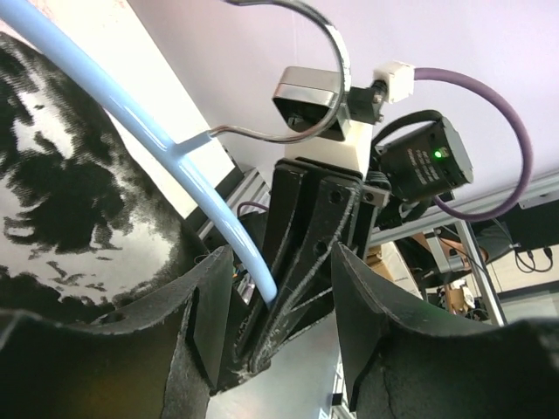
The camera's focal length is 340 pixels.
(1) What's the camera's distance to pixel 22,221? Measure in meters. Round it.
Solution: Roughly 0.17 meters.
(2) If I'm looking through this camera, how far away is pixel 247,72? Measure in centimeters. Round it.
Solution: Roughly 72 centimeters.
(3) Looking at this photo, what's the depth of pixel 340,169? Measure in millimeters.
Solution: Roughly 227 millimeters.
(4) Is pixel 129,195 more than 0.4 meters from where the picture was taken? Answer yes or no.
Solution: No.
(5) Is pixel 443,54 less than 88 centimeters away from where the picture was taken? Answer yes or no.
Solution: Yes.
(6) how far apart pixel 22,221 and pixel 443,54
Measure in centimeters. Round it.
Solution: Roughly 70 centimeters.
